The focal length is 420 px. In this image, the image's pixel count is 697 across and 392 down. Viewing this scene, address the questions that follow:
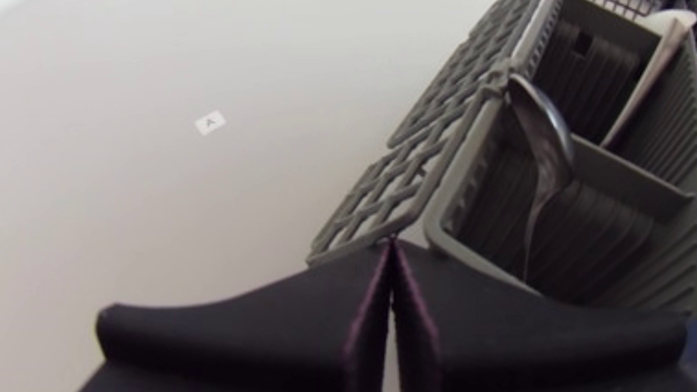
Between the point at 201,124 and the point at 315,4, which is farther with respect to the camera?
the point at 315,4

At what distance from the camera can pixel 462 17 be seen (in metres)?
0.33

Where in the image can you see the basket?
(445, 159)

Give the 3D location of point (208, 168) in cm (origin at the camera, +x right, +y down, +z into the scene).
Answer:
(-8.4, -1.5, 24.1)

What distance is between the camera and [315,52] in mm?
297

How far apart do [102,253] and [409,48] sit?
0.840ft

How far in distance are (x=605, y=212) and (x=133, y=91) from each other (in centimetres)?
30.7

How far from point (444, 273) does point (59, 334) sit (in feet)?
0.70

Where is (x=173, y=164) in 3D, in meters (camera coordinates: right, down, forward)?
(-0.108, -0.016, 0.241)

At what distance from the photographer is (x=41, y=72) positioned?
292 millimetres

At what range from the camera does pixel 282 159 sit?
0.24 m

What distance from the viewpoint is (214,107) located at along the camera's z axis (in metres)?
0.27

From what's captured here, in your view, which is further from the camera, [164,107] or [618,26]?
[164,107]

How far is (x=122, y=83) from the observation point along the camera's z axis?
0.923 ft

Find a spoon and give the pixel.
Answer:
(541, 170)

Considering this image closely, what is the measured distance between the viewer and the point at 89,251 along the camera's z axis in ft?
0.68

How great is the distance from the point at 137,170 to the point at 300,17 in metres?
0.18

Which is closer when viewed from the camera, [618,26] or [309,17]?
[618,26]

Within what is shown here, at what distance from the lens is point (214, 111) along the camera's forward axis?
0.870 feet
